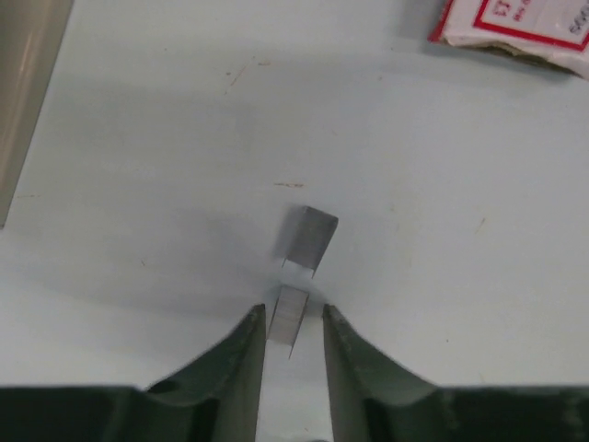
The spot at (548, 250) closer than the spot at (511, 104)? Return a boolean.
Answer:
False
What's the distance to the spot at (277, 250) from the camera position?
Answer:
~5.8 inches.
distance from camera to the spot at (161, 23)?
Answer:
~4.2 inches.
